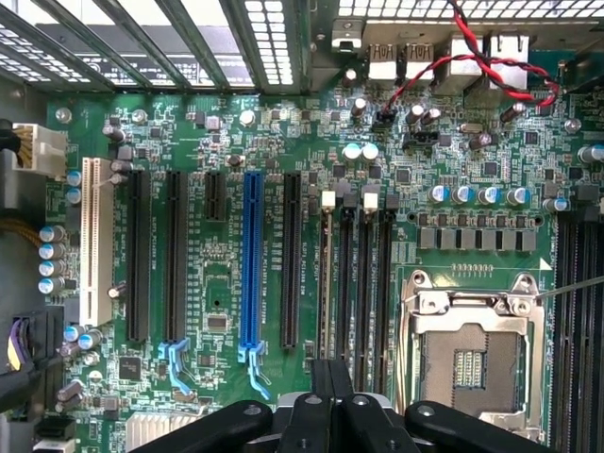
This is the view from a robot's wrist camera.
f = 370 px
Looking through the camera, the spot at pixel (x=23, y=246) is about 19.3 centimeters away.
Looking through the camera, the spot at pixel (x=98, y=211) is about 18.7 centimeters away.
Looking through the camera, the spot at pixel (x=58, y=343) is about 19.7 centimeters away.
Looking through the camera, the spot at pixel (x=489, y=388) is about 19.4 centimeters away.
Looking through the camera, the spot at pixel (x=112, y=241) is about 19.8 centimeters away.
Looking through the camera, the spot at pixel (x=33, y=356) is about 17.9 centimeters away.
